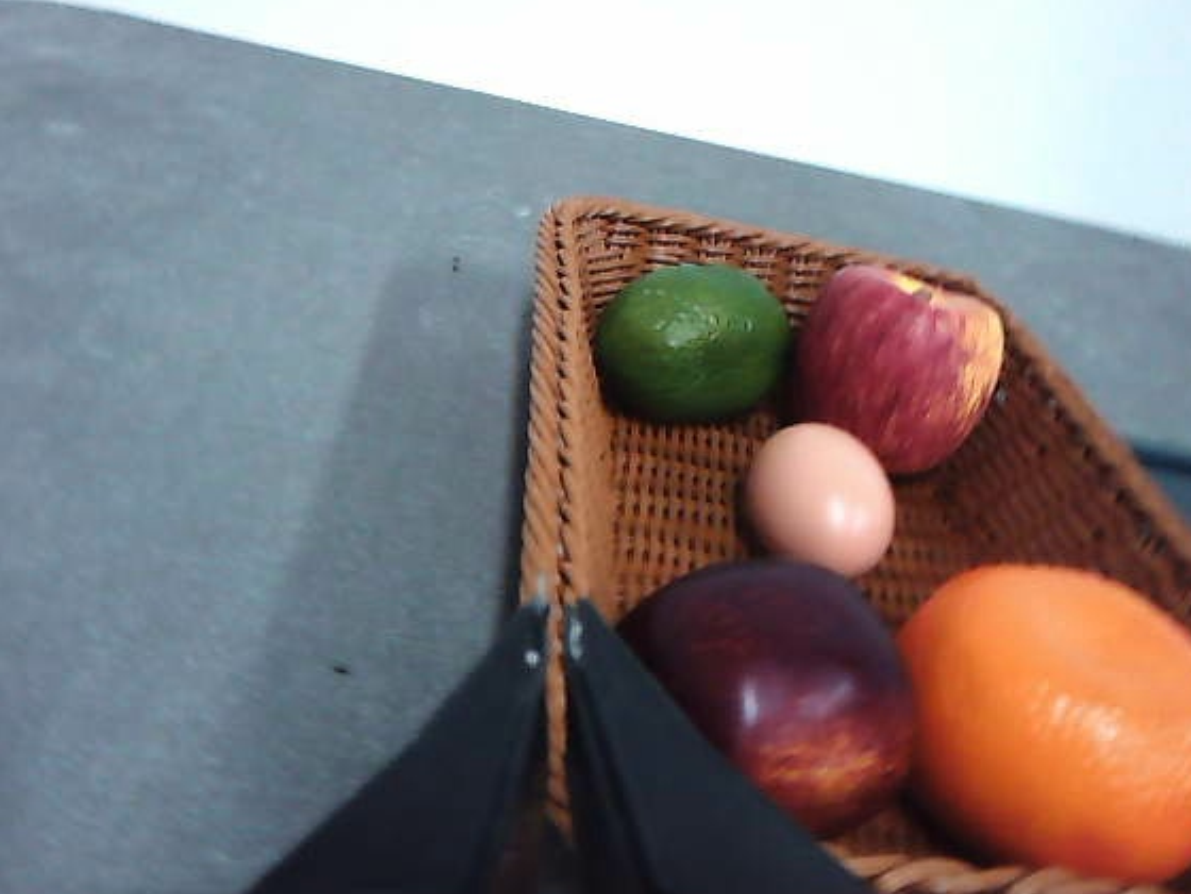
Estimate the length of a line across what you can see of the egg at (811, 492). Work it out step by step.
True size ≈ 4.6 cm
Edges: (749, 473), (895, 518)
Size in pixels = √((895 - 749)² + (518 - 473)²) = 153 px
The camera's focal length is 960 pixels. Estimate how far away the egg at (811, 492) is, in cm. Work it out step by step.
Distance = focal length × true size / size in pixels = 960 × 4.6 / 153 = 28.9 cm
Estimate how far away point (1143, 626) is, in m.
0.23
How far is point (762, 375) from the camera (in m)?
0.35
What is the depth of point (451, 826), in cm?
7.7
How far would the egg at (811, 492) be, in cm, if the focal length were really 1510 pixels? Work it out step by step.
Distance = focal length × true size / size in pixels = 1510 × 4.6 / 153 = 45.4 cm
